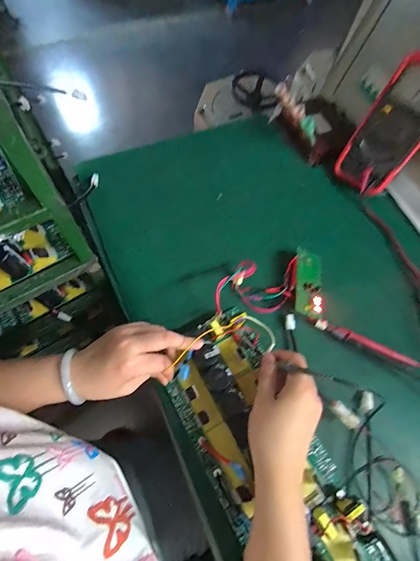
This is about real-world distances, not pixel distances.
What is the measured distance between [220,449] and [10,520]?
21.4cm

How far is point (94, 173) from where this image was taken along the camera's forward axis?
19.83 inches

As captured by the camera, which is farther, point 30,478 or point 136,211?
point 136,211

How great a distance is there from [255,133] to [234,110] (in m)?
0.338

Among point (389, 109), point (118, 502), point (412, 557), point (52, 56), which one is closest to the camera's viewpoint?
point (118, 502)

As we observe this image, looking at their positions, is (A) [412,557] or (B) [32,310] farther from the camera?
(B) [32,310]

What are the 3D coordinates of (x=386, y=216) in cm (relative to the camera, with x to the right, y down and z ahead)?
(31.8, -11.5, 52.2)

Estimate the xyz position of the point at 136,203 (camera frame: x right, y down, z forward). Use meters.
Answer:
(-0.128, -0.133, 0.501)

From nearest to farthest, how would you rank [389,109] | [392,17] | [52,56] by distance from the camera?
[389,109], [392,17], [52,56]

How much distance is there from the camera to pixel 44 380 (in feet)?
1.058

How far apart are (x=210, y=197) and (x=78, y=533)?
1.515ft

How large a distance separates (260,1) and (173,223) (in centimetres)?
254.7

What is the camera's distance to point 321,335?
1.358ft

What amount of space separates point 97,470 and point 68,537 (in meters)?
0.057

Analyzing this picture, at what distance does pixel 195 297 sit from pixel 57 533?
0.949 ft

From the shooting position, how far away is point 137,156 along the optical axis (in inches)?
20.47

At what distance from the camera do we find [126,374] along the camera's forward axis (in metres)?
0.309

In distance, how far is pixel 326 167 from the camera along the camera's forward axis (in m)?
0.549

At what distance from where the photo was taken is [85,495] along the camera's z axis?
10.09 inches

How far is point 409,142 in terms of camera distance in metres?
0.452

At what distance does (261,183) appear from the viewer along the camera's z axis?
532 millimetres

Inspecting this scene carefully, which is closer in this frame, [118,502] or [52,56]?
[118,502]

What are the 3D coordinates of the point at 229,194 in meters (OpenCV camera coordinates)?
(0.034, -0.153, 0.518)
